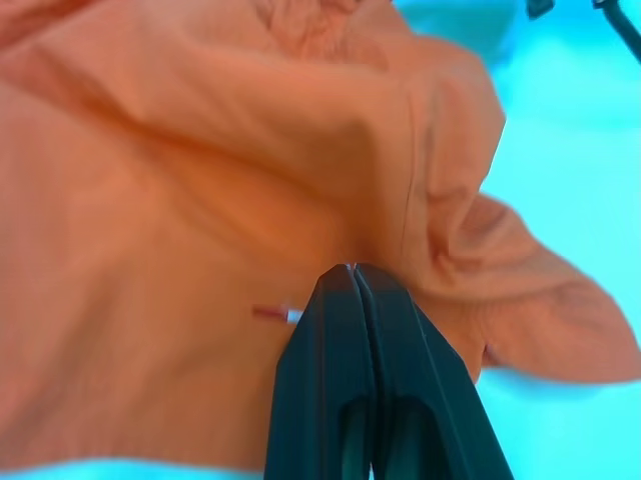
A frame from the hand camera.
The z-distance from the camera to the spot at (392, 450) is 6.1 centimetres.
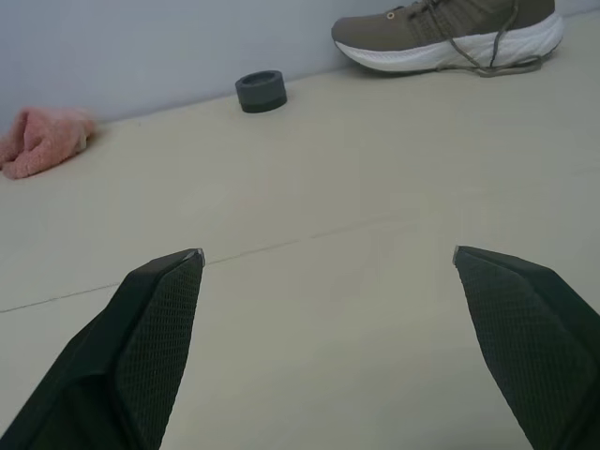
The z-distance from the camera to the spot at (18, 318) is 24.3 centimetres.
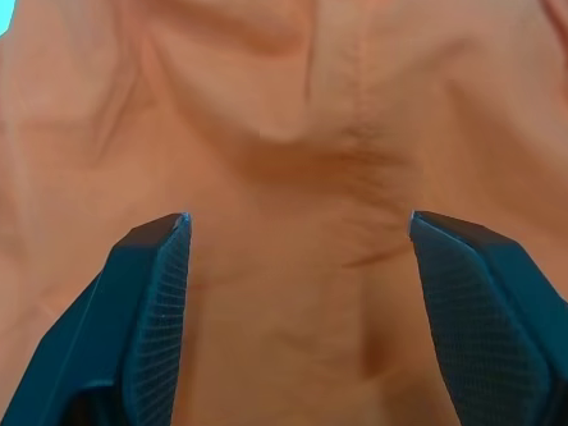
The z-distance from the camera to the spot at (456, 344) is 8.5 centimetres.
